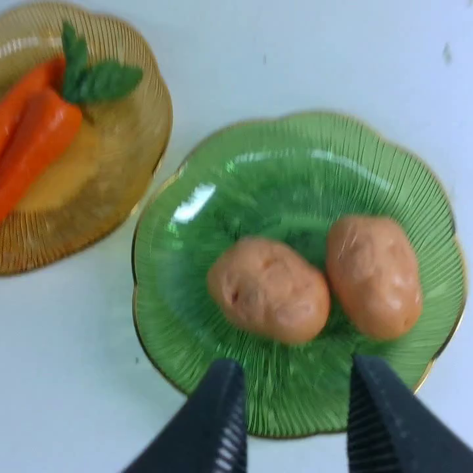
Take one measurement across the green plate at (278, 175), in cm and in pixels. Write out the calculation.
Real size ~ 22.9 cm
Edges: (162, 188), (435, 358)
Size in the image = sqrt((435 - 162)**2 + (358 - 188)**2) = 322 px
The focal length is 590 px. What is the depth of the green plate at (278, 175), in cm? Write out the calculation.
Depth = focal length * real size / size in the image = 590 * 22.9 / 322 = 42.0 cm
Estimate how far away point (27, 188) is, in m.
0.481
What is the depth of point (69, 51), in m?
0.478
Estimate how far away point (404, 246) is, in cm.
38.4
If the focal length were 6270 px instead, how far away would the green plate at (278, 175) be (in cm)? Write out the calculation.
Depth = focal length * real size / size in the image = 6270 * 22.9 / 322 = 445.9 cm
